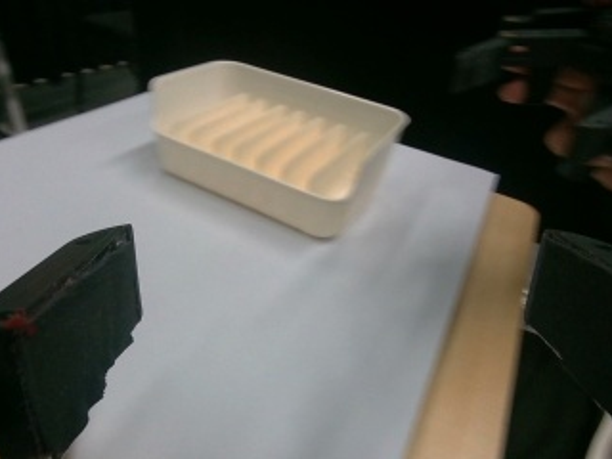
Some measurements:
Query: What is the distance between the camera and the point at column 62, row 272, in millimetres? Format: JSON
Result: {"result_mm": 66}
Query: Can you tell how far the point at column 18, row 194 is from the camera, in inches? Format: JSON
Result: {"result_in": 15.0}
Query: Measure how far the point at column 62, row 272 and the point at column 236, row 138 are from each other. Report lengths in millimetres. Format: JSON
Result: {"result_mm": 352}
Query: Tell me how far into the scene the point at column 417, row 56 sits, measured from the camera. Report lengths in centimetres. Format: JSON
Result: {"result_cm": 88.3}
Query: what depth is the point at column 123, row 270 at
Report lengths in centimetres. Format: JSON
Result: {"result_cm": 7.9}
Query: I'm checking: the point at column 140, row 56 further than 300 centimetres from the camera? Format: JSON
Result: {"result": false}
